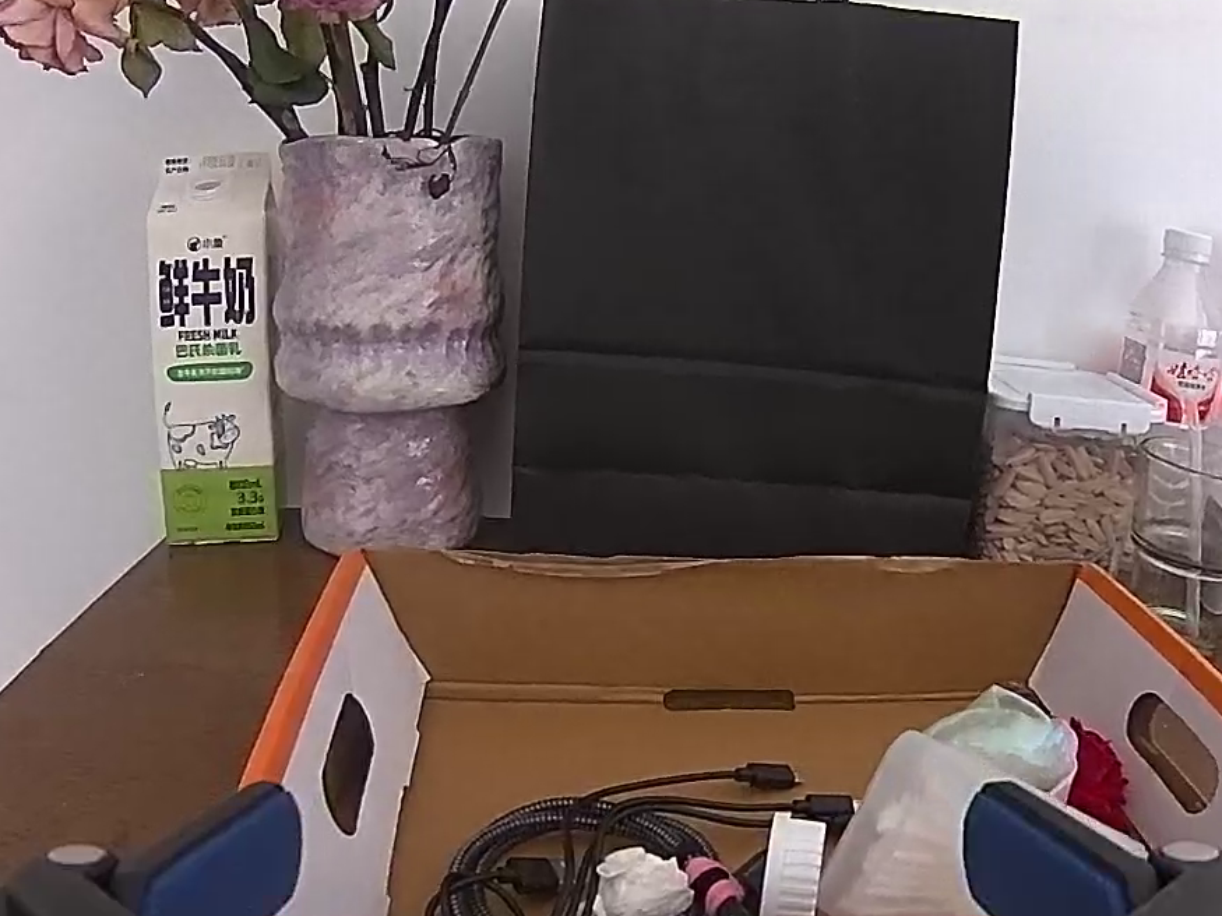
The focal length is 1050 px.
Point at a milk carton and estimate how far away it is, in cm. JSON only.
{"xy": [211, 201], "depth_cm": 53.4}
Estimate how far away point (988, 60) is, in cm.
47.0
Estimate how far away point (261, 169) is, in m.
0.546
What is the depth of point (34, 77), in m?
0.585
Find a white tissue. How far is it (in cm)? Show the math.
Location: (638, 888)
Endpoints: (597, 890), (690, 890)
Span in the image = 690 - 597 = 93 px
True span ~ 2.8 cm
Depth = focal length * true span / span in the image = 1050 * 2.8 / 93 = 31.6 cm
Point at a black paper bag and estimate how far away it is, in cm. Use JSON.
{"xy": [763, 194], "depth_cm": 51.3}
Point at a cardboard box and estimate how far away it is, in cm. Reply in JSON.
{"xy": [451, 686], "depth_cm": 44.3}
